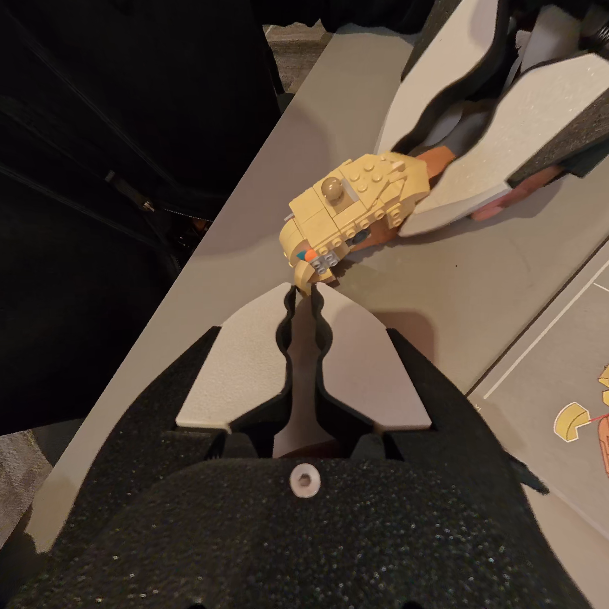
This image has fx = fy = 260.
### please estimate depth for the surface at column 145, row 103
17.2 cm

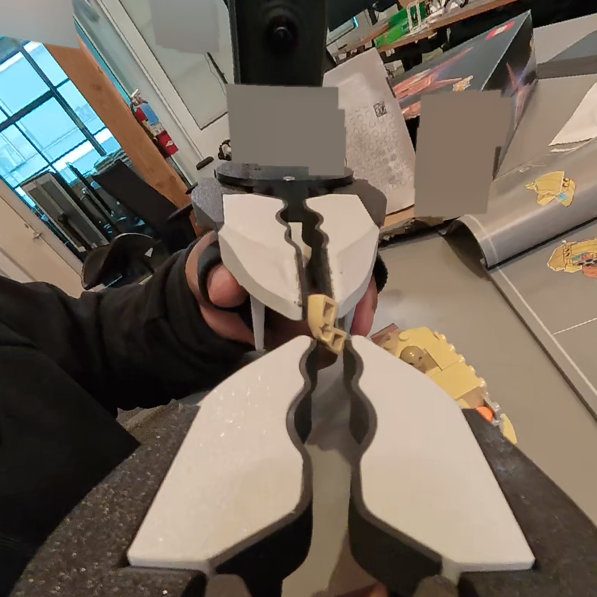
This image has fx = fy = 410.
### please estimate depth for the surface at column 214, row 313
27.7 cm

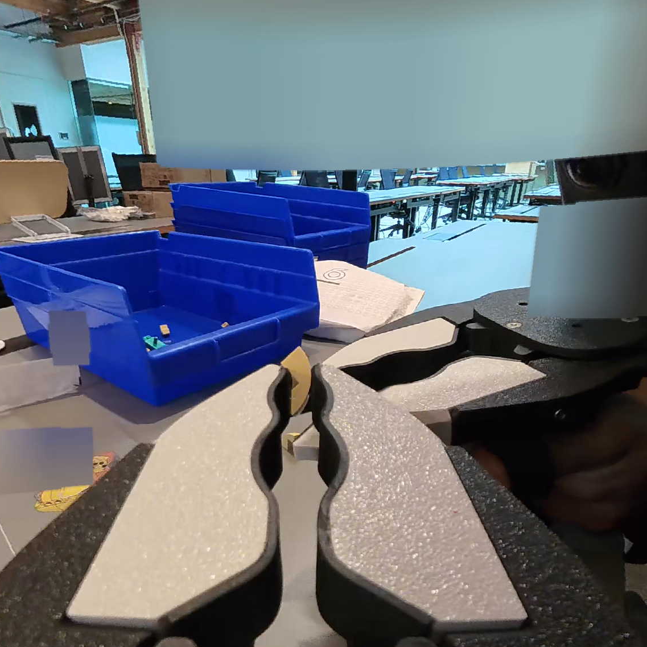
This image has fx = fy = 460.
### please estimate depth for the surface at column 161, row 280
65.0 cm

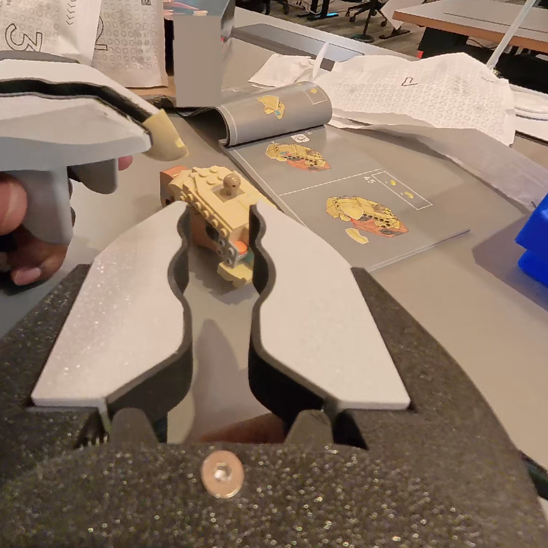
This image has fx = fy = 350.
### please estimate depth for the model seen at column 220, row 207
19.2 cm

